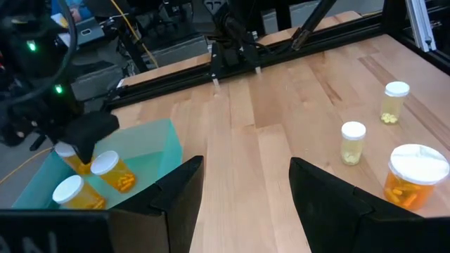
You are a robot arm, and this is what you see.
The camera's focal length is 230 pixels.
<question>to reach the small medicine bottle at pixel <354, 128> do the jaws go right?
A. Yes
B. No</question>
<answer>A</answer>
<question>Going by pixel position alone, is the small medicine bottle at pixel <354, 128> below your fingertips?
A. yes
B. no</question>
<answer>B</answer>
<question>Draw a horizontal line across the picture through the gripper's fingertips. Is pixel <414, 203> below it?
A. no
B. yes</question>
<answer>B</answer>
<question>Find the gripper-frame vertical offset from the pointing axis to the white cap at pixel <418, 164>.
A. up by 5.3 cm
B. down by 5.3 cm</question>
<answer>B</answer>
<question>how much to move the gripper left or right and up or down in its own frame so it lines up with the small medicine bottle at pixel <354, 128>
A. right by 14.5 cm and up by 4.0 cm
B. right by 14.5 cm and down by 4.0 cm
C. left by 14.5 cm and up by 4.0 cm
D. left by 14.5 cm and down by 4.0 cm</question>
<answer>B</answer>
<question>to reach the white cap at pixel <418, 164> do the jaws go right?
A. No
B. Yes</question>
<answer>B</answer>
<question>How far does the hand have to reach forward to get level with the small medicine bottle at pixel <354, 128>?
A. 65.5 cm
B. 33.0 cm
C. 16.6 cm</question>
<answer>C</answer>
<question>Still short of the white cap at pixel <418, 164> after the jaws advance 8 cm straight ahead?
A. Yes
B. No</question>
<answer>A</answer>
